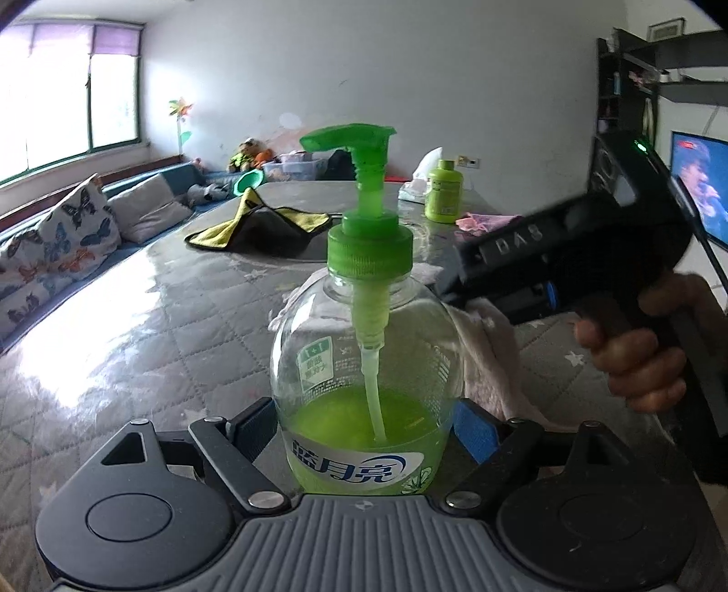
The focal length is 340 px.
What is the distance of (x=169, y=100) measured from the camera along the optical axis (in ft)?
7.346

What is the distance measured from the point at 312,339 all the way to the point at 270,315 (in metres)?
0.217

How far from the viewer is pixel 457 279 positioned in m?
0.158

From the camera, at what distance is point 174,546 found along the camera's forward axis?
4.3cm

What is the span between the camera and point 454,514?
0.190 feet

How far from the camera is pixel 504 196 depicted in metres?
2.399

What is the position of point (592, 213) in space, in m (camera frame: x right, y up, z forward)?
(0.099, 0.047, 0.117)

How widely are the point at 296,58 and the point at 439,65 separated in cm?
112.1

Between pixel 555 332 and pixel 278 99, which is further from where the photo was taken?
pixel 278 99

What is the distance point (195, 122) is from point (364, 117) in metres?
1.530

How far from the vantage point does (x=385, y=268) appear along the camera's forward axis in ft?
0.329

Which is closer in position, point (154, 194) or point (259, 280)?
point (259, 280)

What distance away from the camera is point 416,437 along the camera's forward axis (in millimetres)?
110

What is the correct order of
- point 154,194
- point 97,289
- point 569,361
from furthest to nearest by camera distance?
1. point 154,194
2. point 97,289
3. point 569,361

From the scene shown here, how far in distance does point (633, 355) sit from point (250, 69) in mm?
3072

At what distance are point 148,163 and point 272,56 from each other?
1.359 meters

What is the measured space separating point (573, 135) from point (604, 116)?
383mm

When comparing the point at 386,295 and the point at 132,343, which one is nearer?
the point at 386,295

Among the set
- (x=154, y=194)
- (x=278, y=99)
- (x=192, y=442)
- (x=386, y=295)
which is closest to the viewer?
(x=192, y=442)

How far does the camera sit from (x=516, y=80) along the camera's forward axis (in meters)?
1.912

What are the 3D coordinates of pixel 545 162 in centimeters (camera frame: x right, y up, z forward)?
(142.9, 126.1, 219.6)

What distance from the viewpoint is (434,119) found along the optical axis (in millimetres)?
2194

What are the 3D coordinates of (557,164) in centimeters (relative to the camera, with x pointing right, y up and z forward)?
(153.7, 126.1, 218.0)
